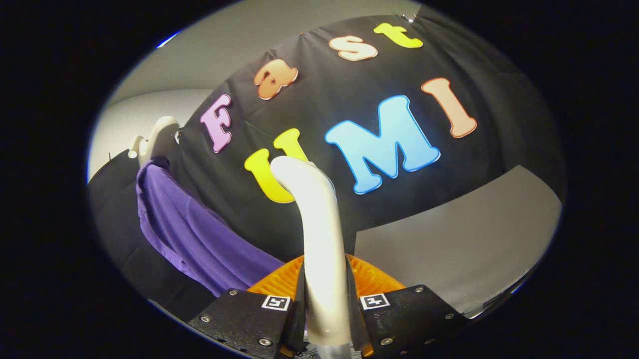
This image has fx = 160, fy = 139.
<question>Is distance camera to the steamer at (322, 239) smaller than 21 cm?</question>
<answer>Yes</answer>
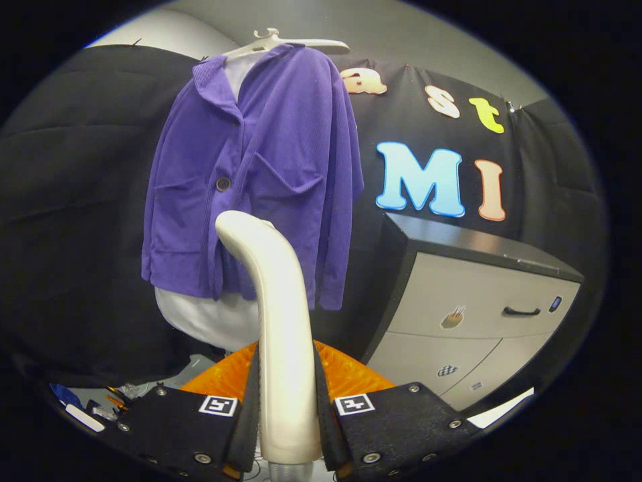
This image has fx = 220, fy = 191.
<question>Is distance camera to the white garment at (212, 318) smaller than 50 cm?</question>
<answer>Yes</answer>
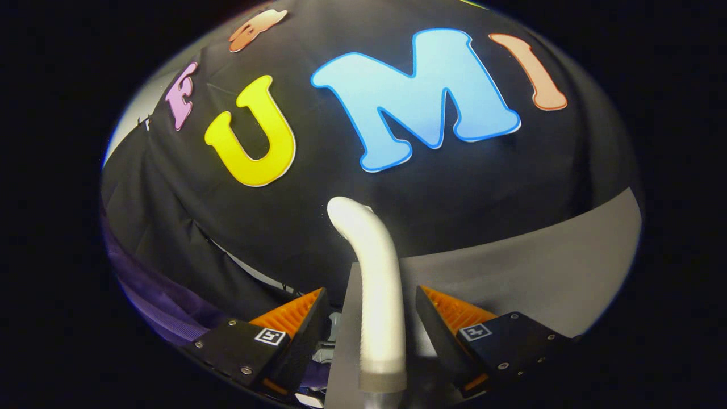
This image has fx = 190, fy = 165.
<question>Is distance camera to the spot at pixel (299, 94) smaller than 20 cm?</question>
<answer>No</answer>
